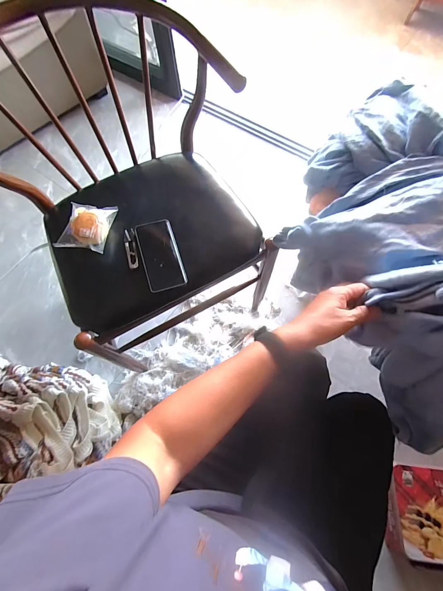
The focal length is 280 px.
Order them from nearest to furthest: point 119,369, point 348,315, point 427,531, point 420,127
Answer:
point 348,315 < point 420,127 < point 427,531 < point 119,369

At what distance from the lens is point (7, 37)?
20.13 inches

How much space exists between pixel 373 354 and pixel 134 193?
602 mm

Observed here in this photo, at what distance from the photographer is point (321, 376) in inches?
21.50

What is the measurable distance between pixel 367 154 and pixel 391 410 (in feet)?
1.408

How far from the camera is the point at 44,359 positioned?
920 millimetres

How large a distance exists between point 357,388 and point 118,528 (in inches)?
32.13

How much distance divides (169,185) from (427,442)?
2.272 ft

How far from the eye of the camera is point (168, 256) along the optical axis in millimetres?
566

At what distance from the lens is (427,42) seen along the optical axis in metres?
1.347

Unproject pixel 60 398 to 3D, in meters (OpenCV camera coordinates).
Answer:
(-0.444, 0.282, 0.757)

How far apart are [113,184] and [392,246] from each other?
620mm

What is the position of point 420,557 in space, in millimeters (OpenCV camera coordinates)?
(437, 574, 605)

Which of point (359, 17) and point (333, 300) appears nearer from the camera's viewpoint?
point (333, 300)

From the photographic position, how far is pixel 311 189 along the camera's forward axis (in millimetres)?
541

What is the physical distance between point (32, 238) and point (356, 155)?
1.141 meters

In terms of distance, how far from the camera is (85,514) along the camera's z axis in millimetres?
188

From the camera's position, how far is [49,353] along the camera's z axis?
0.931 meters

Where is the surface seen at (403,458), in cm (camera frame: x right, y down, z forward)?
(53.2, 47.4, 80.3)

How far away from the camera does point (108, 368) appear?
0.902 meters

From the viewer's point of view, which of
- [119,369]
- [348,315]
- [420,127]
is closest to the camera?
[348,315]

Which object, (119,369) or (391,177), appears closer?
(391,177)

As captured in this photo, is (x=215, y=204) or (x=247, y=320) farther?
(x=247, y=320)
